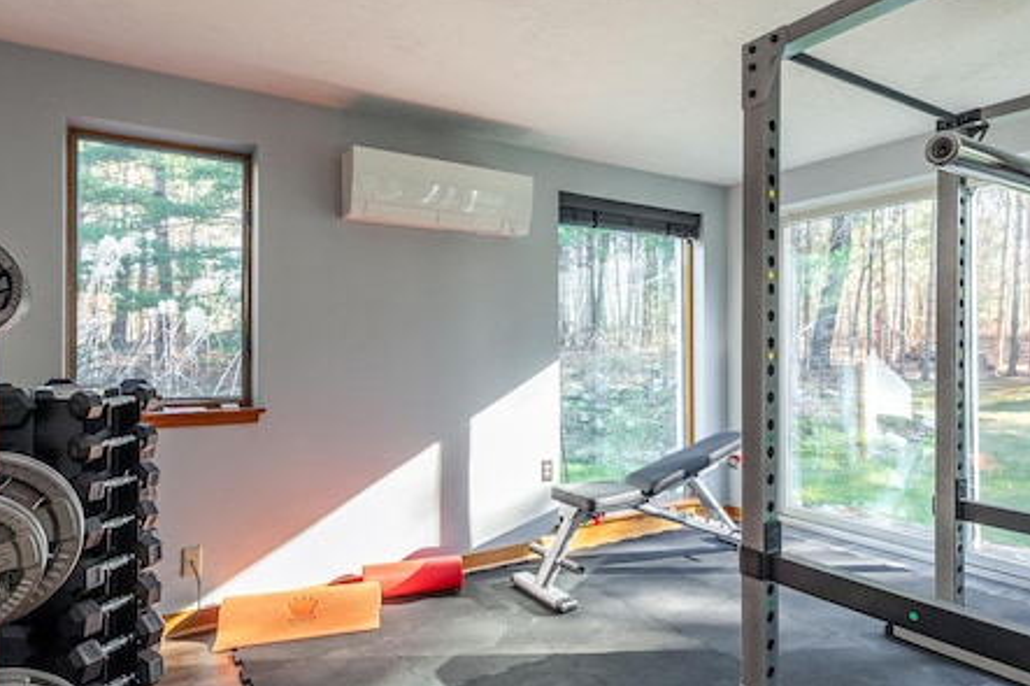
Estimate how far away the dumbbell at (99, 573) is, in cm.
187.1
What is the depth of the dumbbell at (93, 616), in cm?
183.6
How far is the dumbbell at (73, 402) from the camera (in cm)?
185.6
